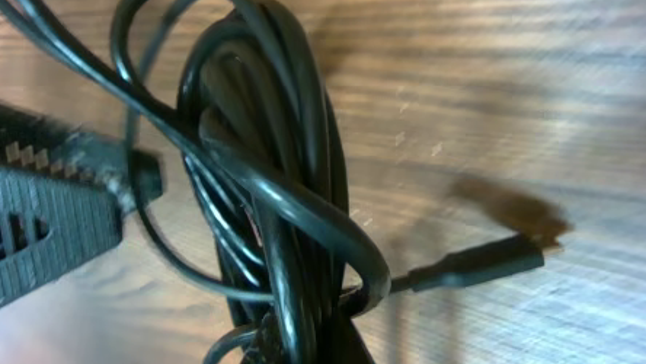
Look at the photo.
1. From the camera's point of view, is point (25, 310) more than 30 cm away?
yes
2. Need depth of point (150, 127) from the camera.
About 23.3 cm from the camera.
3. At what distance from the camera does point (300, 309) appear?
Roughly 8.0 cm.
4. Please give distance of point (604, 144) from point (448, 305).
It's about 7.0 cm.
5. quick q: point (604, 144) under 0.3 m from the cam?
yes
